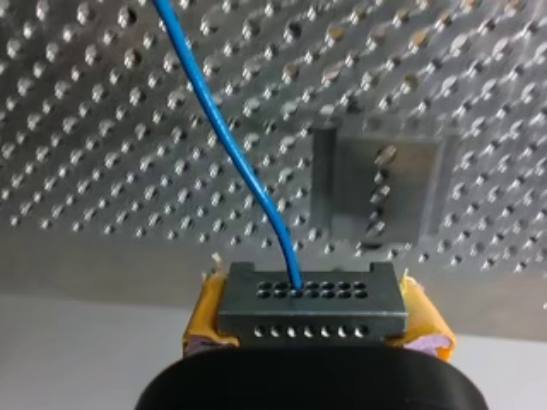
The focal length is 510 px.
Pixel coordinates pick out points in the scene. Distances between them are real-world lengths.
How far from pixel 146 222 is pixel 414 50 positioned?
192mm

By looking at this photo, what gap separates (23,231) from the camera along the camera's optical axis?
1.143 feet

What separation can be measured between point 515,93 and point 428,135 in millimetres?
47

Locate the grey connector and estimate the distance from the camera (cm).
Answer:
(311,296), 12.8 cm

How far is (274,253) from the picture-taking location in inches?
13.18

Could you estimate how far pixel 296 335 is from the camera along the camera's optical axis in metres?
0.122

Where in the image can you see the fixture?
[376,193]

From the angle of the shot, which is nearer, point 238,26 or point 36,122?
point 238,26

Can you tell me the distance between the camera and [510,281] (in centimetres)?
32.6

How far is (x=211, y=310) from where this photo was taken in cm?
13.2

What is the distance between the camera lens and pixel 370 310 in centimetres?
12.0

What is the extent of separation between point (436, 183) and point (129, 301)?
0.755ft

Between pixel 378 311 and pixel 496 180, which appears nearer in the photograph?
pixel 378 311

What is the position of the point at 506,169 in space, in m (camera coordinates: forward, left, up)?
(0.281, -0.130, 0.020)

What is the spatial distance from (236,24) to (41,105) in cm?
12.0

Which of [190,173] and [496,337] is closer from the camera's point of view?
[190,173]

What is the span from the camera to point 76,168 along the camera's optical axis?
31.5 centimetres

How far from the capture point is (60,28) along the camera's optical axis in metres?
0.267

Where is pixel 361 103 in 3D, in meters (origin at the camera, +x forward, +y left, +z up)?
(0.269, -0.046, 0.053)
